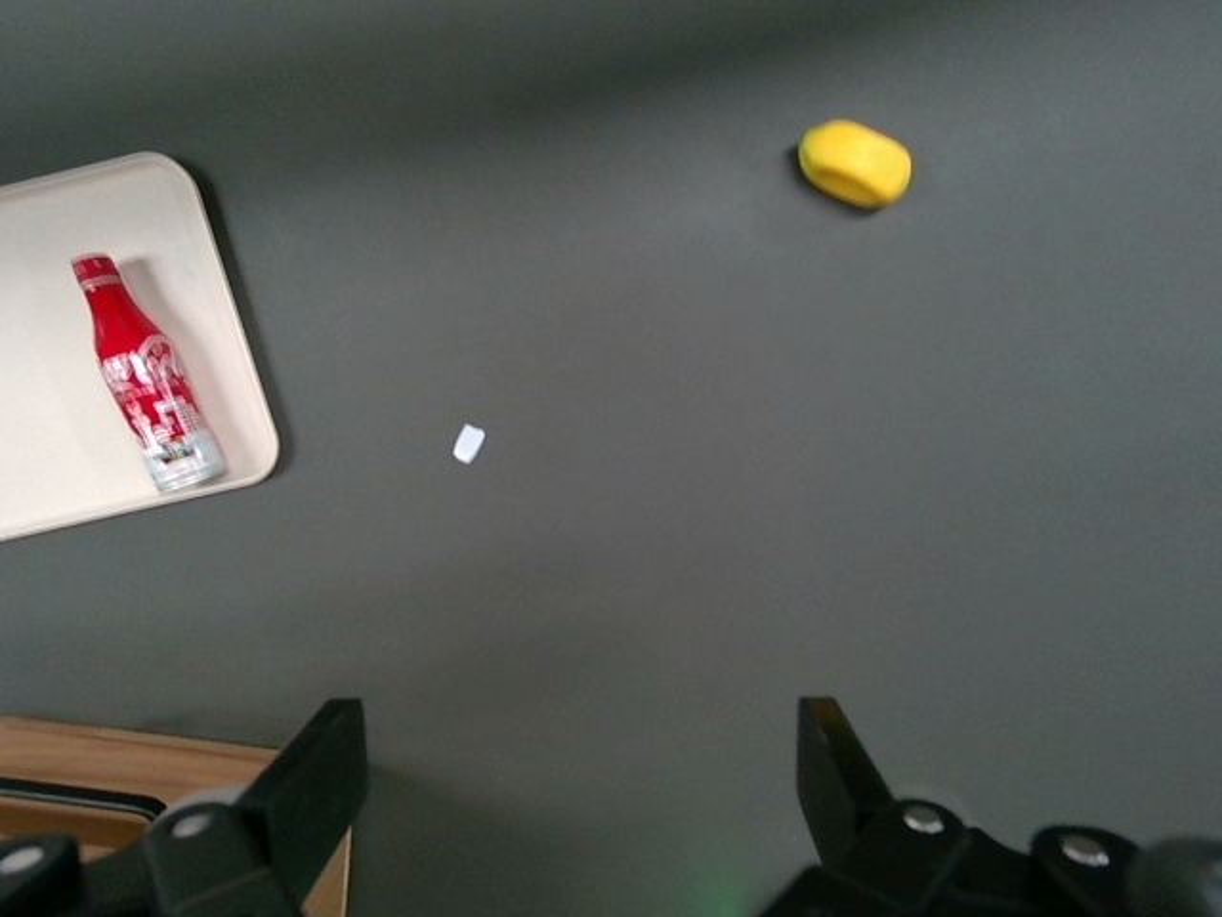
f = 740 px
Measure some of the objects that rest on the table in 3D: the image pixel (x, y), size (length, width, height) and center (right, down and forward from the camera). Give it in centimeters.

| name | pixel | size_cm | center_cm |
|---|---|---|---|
| yellow object | [858, 165] | [8.4, 5.1, 4.1] | [18.3, -22.4, 56.0] |

